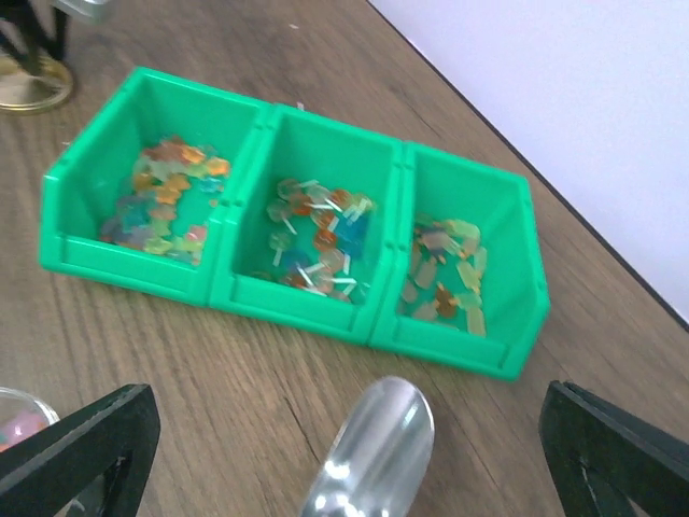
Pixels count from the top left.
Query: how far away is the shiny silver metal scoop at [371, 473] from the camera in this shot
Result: 25.6 cm
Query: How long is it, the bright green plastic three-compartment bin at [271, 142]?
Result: 36.5 cm
